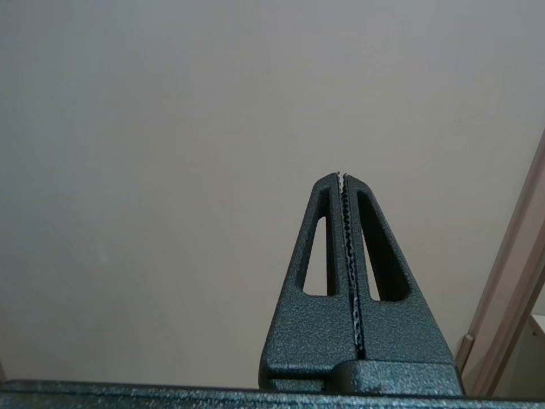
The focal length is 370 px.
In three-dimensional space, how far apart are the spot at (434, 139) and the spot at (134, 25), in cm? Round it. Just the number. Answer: 43
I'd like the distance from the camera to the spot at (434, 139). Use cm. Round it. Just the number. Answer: 49
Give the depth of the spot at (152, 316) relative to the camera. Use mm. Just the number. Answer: 694
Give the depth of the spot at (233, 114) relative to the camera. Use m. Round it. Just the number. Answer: 0.52
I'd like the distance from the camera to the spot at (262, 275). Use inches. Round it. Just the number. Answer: 25
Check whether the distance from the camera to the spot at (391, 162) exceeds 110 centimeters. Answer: nope
